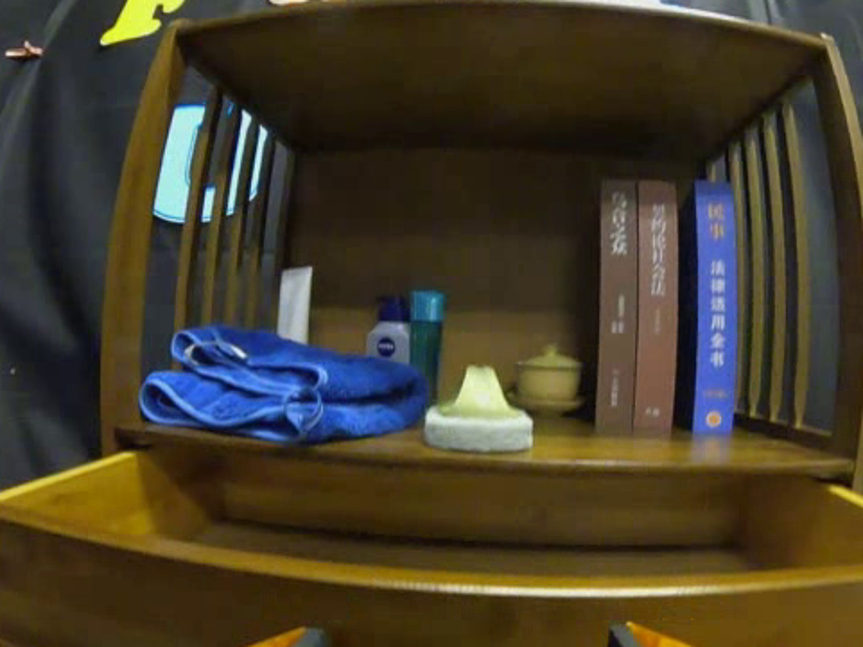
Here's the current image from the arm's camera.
Looking at the wooden cabinet at (488, 72) and the white sponge at (478, 431), the camera sits closer to the white sponge.
The real-world distance between the white sponge at (478, 431) and the drawer at (479, 610) is approximately 8.2 in.
Between the folded blue towel at (282, 386) and the small lidded cup at (548, 377), the one lying at greater depth is the small lidded cup.
The estimated width of the white sponge at (478, 431) is 2.5 in.
